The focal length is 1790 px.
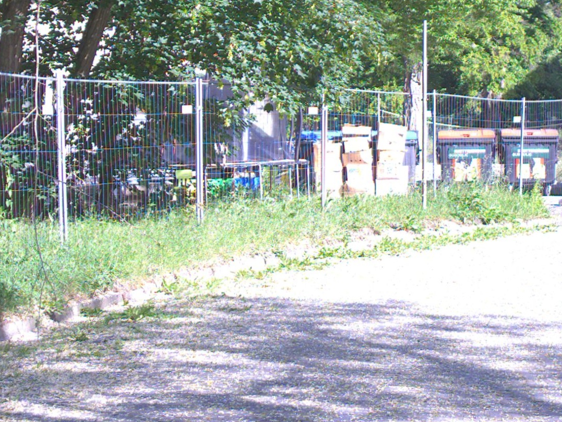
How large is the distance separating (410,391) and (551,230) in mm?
14531

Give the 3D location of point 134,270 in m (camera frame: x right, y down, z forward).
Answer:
(-1.36, 0.55, 16.63)

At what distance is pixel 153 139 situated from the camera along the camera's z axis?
22899mm

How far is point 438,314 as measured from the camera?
13955 mm

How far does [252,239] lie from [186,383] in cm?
899

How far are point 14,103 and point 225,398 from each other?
46.0 ft

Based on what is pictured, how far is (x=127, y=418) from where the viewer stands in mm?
9273

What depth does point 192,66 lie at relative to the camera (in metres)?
21.2

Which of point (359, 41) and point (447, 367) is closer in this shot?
point (447, 367)

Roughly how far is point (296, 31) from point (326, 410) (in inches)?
488

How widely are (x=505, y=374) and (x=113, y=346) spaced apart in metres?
2.93

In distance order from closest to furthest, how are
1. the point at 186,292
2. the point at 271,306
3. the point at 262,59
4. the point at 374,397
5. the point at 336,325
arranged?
the point at 374,397, the point at 336,325, the point at 271,306, the point at 186,292, the point at 262,59

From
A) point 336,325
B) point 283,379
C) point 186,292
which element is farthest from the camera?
point 186,292

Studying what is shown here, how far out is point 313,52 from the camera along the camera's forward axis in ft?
68.8

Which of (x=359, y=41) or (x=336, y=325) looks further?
(x=359, y=41)

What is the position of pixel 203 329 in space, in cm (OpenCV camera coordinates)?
(-57, 86, 1318)

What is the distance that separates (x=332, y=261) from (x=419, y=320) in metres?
5.60

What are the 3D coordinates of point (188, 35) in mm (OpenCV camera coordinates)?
(-1144, -2152, 22034)

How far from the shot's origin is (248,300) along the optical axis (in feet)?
49.9

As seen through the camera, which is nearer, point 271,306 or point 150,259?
point 271,306

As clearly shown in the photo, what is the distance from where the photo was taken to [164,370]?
11.0 meters

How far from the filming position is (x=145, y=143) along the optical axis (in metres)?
22.9

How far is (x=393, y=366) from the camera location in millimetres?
11116
